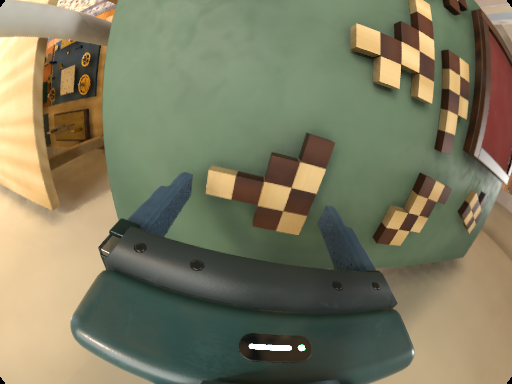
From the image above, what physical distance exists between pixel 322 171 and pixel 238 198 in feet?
0.249

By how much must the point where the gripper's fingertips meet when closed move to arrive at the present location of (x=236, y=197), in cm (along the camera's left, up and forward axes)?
(2.0, 0.2, 1.3)

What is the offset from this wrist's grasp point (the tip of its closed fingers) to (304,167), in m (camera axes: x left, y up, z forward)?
(-0.037, 0.027, -0.001)

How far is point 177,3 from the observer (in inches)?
3.81

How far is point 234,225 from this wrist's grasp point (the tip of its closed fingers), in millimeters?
57

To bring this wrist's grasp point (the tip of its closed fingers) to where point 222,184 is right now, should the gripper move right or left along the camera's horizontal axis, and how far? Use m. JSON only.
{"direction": "left", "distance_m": 0.031}

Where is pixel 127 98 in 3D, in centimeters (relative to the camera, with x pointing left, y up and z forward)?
(12.2, 8.9, 13.6)

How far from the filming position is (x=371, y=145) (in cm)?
15.2

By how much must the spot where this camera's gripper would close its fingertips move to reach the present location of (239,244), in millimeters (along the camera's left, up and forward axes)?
(21, -52, 54)

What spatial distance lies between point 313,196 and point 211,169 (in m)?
0.091

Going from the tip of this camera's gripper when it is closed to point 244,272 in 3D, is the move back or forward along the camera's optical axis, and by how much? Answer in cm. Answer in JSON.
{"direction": "back", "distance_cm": 9.4}

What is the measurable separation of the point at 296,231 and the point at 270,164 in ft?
0.240

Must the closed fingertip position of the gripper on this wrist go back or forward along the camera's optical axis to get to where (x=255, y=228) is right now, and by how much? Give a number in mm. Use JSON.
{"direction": "forward", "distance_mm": 44}

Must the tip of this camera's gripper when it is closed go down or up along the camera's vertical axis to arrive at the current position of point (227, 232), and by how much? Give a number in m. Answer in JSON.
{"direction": "down", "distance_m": 0.037}

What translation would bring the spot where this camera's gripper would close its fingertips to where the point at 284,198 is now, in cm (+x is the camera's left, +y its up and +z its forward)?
(-2.2, 0.1, 1.2)

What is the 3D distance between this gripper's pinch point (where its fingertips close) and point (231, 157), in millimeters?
45

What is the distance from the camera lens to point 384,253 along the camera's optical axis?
214 millimetres

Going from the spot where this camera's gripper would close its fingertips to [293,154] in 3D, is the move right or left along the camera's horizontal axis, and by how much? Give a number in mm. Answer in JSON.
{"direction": "right", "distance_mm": 30}

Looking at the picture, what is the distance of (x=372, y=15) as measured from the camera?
0.094 meters

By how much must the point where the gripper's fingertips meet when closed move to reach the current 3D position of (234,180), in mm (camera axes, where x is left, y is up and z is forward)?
(20, 16, 6)
